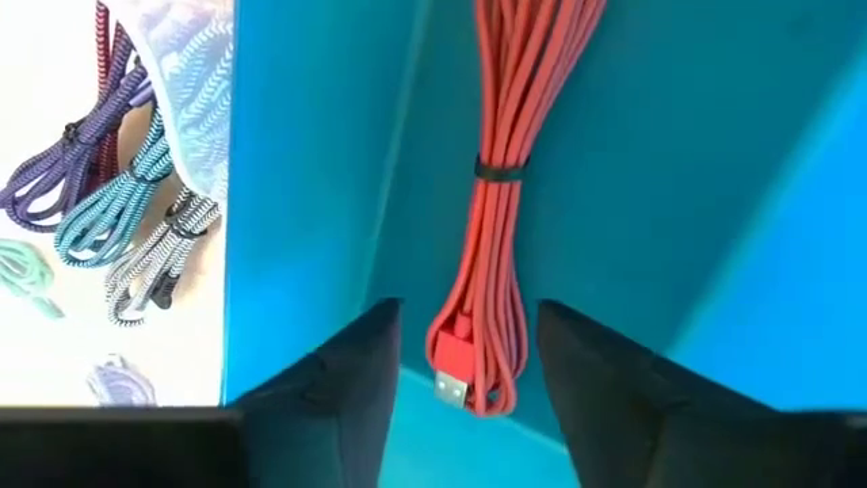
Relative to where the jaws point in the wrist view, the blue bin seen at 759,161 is 3.5 cm up.
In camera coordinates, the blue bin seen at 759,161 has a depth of 11.5 cm.
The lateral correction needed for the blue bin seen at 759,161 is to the right.
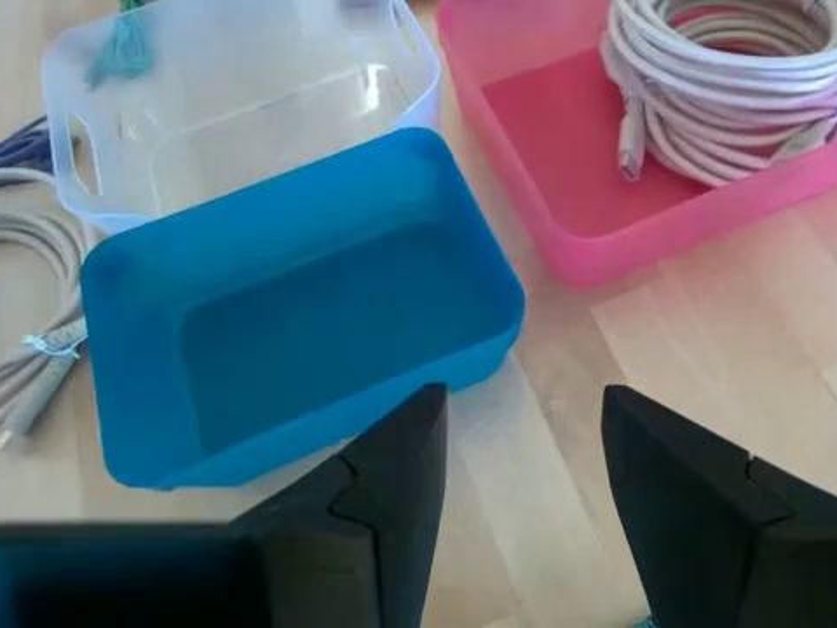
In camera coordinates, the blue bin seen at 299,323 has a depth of 32.1 cm.
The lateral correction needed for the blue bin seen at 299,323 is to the left.
